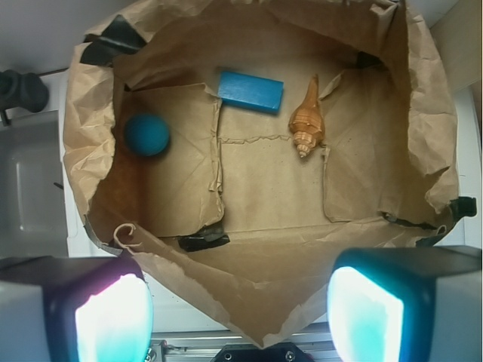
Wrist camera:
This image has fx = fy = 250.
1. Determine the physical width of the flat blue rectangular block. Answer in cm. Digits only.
3.2
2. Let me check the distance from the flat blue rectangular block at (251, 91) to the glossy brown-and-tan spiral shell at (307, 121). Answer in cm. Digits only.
6.3
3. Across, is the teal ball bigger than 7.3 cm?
no
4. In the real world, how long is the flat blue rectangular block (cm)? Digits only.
6.4
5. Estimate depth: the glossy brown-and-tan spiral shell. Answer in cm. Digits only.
22.7
